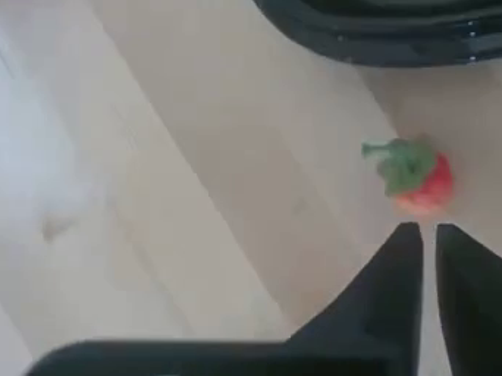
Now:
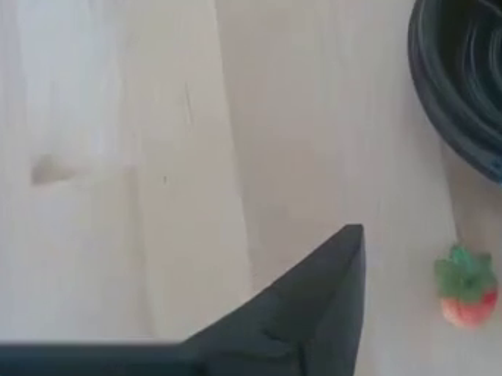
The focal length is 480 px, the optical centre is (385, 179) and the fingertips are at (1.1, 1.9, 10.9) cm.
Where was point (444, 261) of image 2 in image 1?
[385, 162]
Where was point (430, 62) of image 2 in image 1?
[286, 2]
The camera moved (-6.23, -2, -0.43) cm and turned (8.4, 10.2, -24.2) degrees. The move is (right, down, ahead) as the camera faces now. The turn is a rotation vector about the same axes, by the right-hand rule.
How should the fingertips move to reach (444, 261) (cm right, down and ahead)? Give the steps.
In image 1: (385, 162)
Lens distortion: small
With the camera's turn undone = (385, 162) rotated by (-8.4, -10.2, 24.2) degrees = (293, 214)
Parallax in x = 293 − 444 = -151 px
Pixels from centre = 293 − 385 = -92 px
Depth = (focal length × move right − pixels from centre × move ahead) ÷ parallax = (480 × (-6.23) − (-92) × (-0.43)) ÷ (-151) = (-2990.4 − 39.56) ÷ (-151) = -3029.96 ÷ (-151) = 20.1 cm
Right of the camera = (x − centre x) × depth ÷ focal length = (444 − 385) × 20.1 ÷ 480 = 2.5 cm
Down from the camera = (y − centre y) × depth ÷ focal length = (261 − 179) × 20.1 ÷ 480 = 3.4 cm
From the fingertips = (right, down, depth) − fingertips = (2.5, 3.4, 20.1) − (1.1, 1.9, 10.9) = (1.4, 1.5, 9.2) cm
Between the fingers? no
